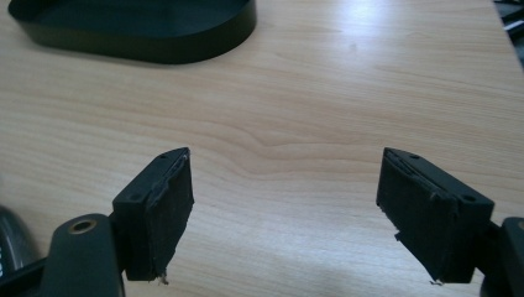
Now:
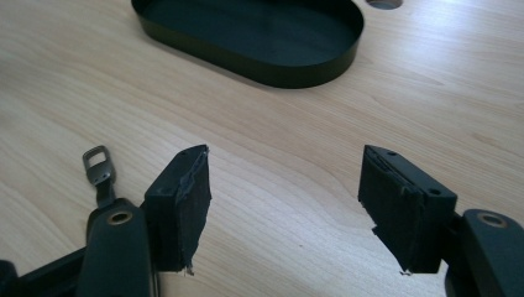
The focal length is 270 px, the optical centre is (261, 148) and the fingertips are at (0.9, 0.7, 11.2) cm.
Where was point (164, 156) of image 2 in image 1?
[56, 154]
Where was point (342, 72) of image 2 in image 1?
[246, 38]
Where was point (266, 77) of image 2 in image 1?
[166, 55]
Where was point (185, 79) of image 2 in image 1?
[80, 76]
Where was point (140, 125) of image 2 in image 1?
[25, 129]
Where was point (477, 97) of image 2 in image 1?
[373, 35]
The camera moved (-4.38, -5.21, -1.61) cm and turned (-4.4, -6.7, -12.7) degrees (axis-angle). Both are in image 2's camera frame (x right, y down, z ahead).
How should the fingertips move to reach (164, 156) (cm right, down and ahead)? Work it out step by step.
Same point in image 1: (56, 154)
Lens distortion: small
Without the rotation = (56, 154) rotated by (4.4, 6.7, 12.7) degrees = (106, 95)
Shift in y = 95 - 156 = -61 px
Pixels from centre = 95 - 148 = -53 px
Depth = (focal length * move down - pixels from centre * move ahead) / shift = (270 * (-5.21) - (-53) * (-1.61)) / (-61) = (-1406.7 - 85.33) / (-61) = -1492.03 / (-61) = 24.5 cm
Right of the camera = (x - centre x) * depth / focal length = (164 - 261) * 24.5 / 270 = -8.8 cm
Down from the camera = (y - centre y) * depth / focal length = (156 - 148) * 24.5 / 270 = 0.7 cm
Offset = (right, down, depth) - fingertips = (-8.8, 0.7, 24.5) - (0.9, 0.7, 11.2) = (-9.7, 0.0, 13.3) cm
Between the fingers? no
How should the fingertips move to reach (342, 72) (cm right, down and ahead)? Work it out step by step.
Same point in image 1: (246, 38)
Lens distortion: small
Without the rotation = (246, 38) rotated by (4.4, 6.7, 12.7) degrees = (305, 15)
Shift in y = 15 - 72 = -57 px
Pixels from centre = 15 - 148 = -133 px
Depth = (focal length * move down - pixels from centre * move ahead) / shift = (270 * (-5.21) - (-133) * (-1.61)) / (-57) = (-1406.7 - 214.13) / (-57) = -1620.83 / (-57) = 28.4 cm
Right of the camera = (x - centre x) * depth / focal length = (342 - 261) * 28.4 / 270 = 8.5 cm
Down from the camera = (y - centre y) * depth / focal length = (72 - 148) * 28.4 / 270 = -8.0 cm
Offset = (right, down, depth) - fingertips = (8.5, -8.0, 28.4) - (0.9, 0.7, 11.2) = (7.6, -8.7, 17.2) cm
Between the fingers? no
